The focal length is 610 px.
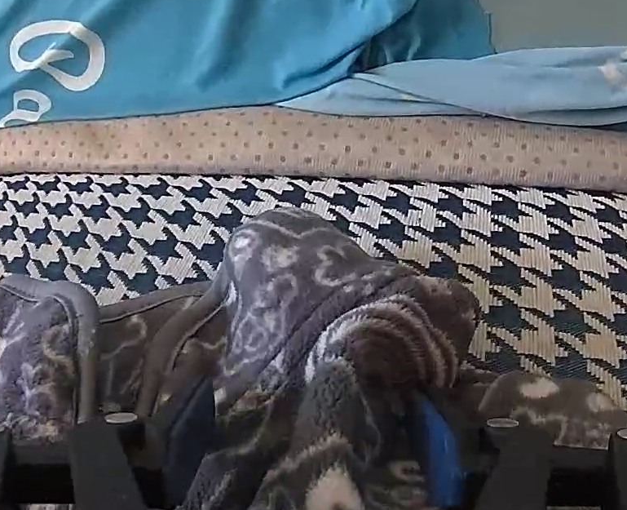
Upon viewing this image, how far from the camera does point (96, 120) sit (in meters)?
0.341

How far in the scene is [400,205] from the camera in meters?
0.277

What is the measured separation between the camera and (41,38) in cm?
34.0

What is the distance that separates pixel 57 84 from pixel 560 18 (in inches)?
11.60

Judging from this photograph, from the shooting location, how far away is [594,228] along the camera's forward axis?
25.0 cm

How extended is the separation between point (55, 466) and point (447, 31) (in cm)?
27.6

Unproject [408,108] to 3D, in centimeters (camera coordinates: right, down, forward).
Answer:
(4.7, -7.3, 29.4)

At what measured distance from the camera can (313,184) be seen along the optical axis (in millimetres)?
297

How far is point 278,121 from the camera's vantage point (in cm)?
30.9

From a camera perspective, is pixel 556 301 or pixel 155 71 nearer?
pixel 556 301

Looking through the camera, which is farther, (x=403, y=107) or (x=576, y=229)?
(x=403, y=107)

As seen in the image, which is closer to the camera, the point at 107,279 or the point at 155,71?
the point at 107,279

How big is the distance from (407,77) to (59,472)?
0.856ft

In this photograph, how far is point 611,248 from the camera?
0.240 metres

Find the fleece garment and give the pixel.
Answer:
(304, 302)

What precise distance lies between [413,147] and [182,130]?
125mm

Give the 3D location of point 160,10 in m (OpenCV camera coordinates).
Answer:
(-0.086, -0.138, 0.317)

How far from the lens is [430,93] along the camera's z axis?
0.953 feet
